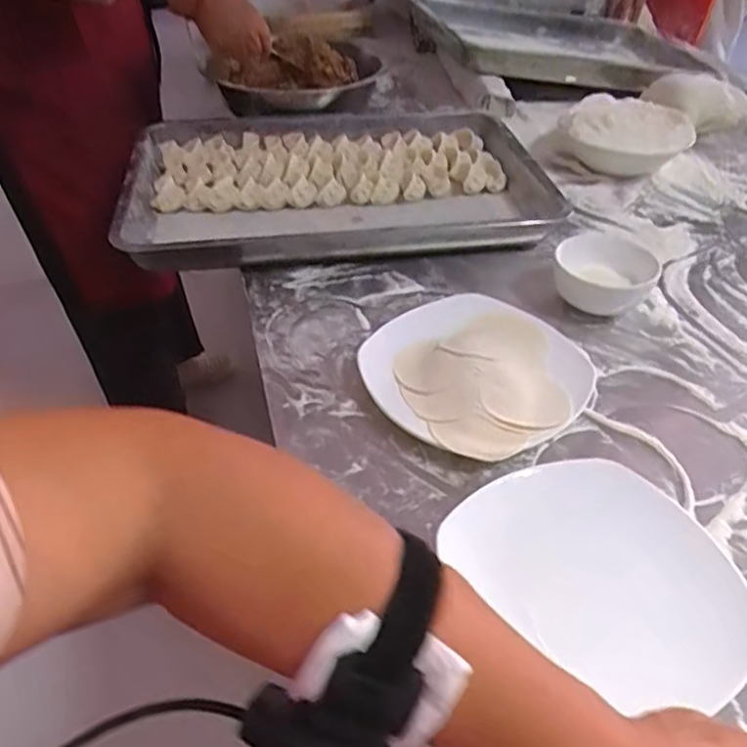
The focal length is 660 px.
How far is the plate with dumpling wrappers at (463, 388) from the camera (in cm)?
57.3
